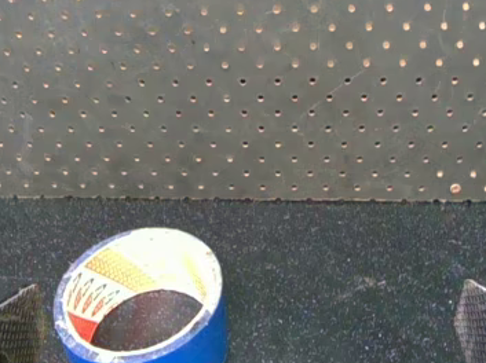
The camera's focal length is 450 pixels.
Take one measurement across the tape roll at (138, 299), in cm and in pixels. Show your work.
Actual size: about 8.6 cm
Opposite edges: (54, 311), (223, 311)
Apparent size = 223 - 54 = 169 px
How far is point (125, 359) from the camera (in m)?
0.202
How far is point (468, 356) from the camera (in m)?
0.095
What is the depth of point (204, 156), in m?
0.366
